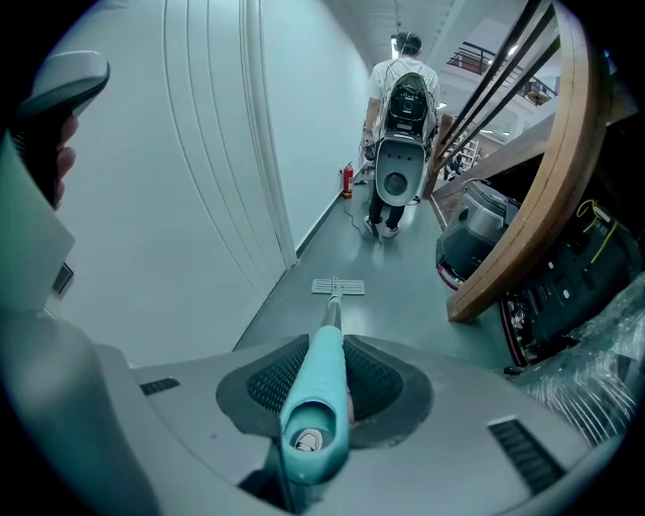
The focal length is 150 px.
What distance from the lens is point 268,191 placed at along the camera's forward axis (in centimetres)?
84.1

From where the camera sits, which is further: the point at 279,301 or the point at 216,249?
the point at 279,301

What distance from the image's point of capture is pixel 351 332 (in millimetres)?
955

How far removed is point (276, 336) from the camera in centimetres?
93.9

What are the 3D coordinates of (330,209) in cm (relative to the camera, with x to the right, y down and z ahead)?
(6.7, -70.3, 200.3)

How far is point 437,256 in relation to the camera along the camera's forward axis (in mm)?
1345

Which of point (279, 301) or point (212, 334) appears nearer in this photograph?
point (212, 334)

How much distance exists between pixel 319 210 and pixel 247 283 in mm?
1194

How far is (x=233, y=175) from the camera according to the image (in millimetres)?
589

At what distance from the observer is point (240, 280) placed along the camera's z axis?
2.708ft

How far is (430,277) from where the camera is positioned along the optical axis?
123.0 cm

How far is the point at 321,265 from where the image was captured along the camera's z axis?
1.377m

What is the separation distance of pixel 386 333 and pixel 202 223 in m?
1.197

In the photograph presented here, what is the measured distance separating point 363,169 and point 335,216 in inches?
94.70

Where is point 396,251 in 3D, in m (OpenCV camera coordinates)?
(0.736, -0.098, 1.486)

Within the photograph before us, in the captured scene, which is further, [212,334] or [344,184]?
[344,184]

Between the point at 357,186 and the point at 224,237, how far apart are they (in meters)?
2.742
